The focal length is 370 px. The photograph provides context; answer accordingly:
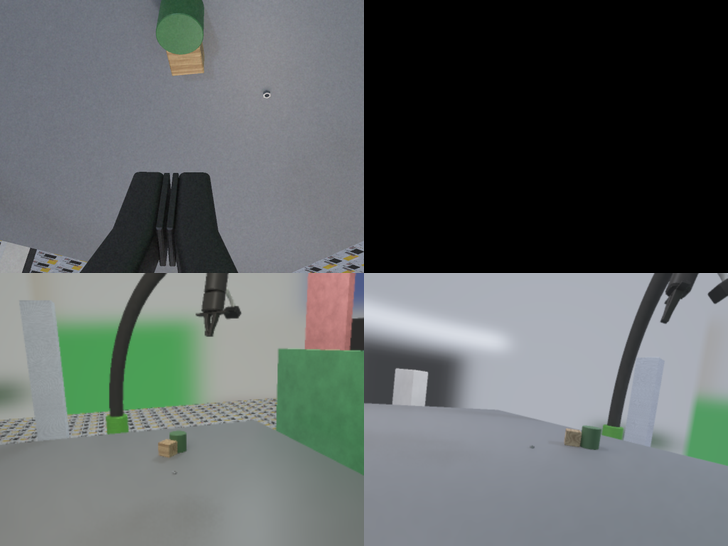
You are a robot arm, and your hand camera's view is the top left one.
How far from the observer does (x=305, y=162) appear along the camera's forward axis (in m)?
0.625

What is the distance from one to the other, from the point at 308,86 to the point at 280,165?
17.9 centimetres

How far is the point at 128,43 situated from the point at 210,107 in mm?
150

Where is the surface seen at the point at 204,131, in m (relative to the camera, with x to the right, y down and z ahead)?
(0.036, -0.008, 0.579)

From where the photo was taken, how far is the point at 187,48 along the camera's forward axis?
40.1 centimetres

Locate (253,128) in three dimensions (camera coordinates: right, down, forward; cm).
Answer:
(11.1, -1.3, 56.8)

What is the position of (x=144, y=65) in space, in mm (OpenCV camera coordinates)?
(-49, -93, 489)

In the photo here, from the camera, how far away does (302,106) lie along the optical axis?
52.8 centimetres

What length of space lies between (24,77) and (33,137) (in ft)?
0.420

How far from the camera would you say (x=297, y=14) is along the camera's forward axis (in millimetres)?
421

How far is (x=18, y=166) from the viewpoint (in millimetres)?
676

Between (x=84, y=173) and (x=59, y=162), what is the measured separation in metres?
0.048

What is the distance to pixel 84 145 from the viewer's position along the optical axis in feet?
2.035

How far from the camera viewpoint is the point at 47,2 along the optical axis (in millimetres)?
429

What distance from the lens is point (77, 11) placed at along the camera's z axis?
17.15 inches

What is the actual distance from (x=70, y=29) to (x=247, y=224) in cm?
54.3

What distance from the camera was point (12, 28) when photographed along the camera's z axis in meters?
0.458
